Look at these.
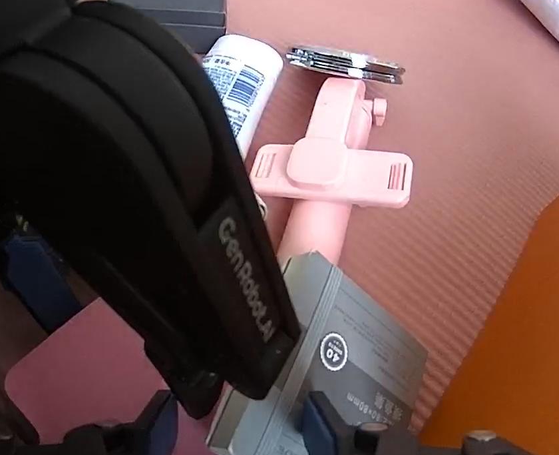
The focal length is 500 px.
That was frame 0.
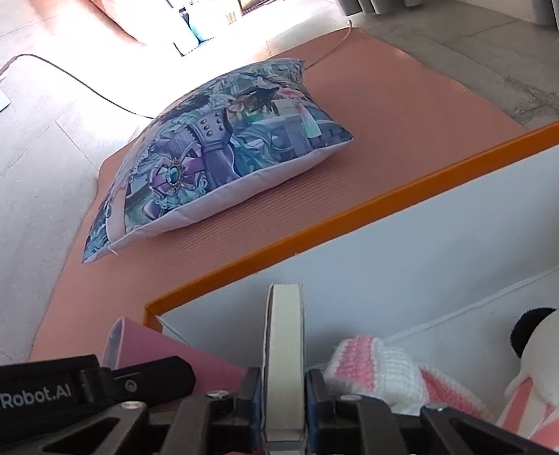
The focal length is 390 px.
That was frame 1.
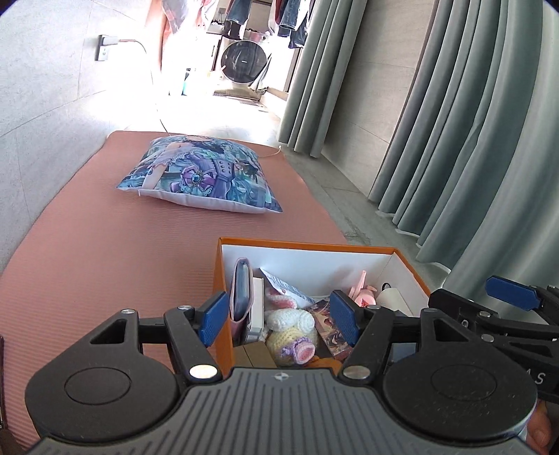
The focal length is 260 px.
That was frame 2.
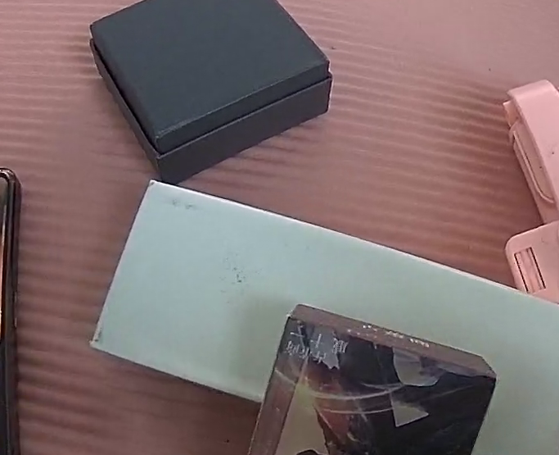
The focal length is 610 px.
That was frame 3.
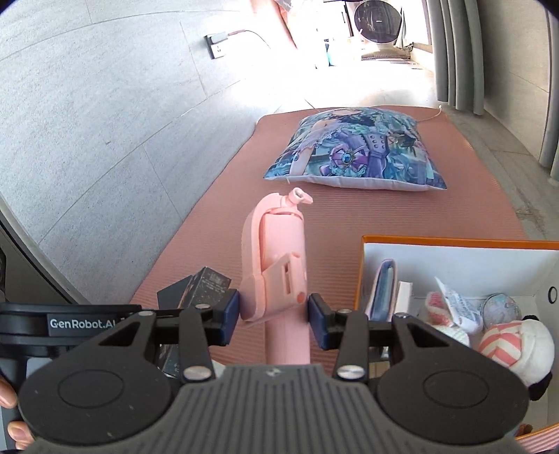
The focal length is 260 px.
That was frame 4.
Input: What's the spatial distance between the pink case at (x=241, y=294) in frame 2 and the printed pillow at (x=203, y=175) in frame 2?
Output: 32.3 centimeters.
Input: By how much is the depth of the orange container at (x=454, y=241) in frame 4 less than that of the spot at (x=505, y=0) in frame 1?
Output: 35.7 centimeters.
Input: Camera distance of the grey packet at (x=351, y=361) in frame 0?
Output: 18.3 centimeters.
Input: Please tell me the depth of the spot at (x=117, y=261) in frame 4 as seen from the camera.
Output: 43.4 centimeters.
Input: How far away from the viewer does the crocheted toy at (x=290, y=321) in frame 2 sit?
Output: 29.0 centimeters.
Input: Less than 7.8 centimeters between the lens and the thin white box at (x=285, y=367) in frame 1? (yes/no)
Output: No.
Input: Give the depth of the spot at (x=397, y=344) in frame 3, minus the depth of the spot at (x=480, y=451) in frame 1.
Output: 8.1 centimeters.
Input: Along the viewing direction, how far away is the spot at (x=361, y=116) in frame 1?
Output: 50.6 centimeters.
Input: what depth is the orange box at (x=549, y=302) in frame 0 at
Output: 18.1 centimeters.
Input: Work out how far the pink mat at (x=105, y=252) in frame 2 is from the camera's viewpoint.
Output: 39.3 centimeters.
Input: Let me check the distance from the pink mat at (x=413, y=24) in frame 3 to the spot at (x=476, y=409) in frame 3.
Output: 20.6 centimeters.
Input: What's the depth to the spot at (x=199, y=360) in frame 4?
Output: 6.0 centimeters.
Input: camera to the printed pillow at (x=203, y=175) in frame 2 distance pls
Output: 51.5 centimeters.
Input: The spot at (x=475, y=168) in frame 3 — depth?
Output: 24.8 centimeters.
